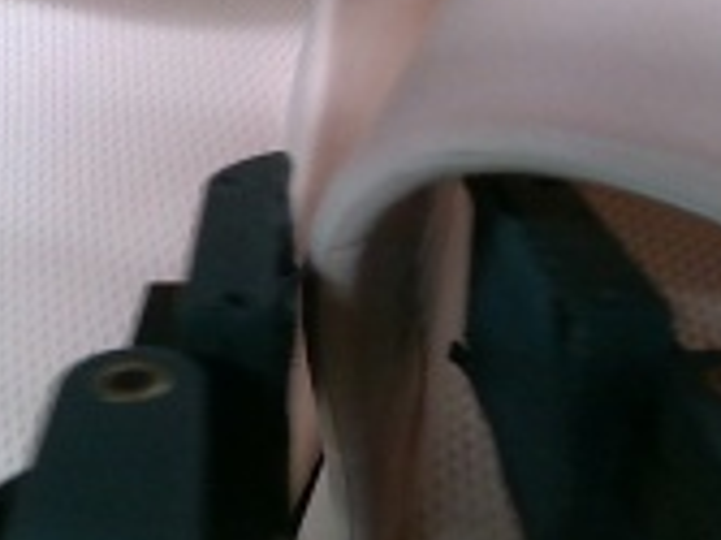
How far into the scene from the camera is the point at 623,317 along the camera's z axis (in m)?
0.08

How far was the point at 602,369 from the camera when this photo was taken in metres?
0.08

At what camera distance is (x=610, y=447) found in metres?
0.08

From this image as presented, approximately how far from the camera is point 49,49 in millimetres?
161

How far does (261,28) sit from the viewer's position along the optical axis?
6.39 inches

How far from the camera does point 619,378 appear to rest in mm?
77

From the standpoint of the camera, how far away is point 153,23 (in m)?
0.16
